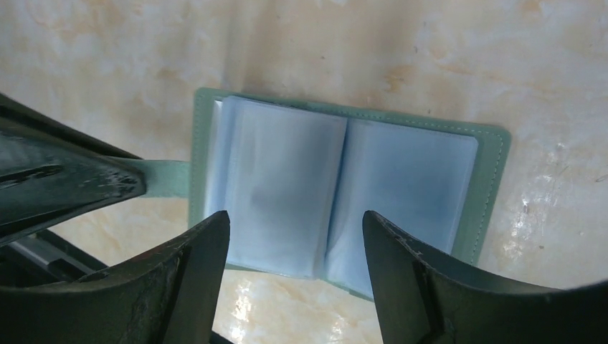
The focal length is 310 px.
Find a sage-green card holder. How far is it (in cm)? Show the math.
Pixel: (300, 163)
Edge pixels: (303, 277), (328, 104)
Size in the image = √((328 − 303)² + (277 − 104)²) = 175 px
True size ≈ 9.8 cm
Depth = focal length × true size / size in the image = 310 × 9.8 / 175 = 17.4 cm
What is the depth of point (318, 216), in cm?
16.9
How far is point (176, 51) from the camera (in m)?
0.207
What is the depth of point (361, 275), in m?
0.176
